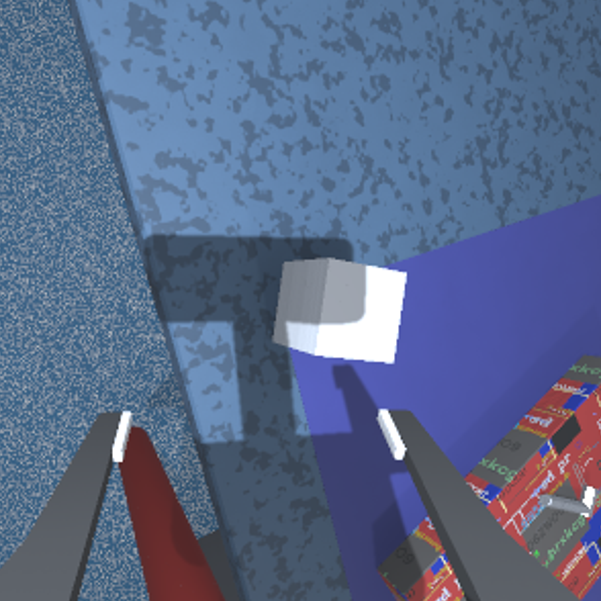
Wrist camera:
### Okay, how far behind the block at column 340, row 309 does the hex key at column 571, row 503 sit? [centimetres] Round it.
About 12 cm

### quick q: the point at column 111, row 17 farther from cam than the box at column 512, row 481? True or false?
False

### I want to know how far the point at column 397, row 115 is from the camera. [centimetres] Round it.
About 29 cm

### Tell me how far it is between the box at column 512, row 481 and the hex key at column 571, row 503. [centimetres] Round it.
About 5 cm

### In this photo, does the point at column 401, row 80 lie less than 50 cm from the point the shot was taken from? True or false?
True

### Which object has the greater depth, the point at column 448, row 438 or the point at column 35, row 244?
The point at column 35, row 244

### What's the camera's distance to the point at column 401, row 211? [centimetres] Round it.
About 29 cm

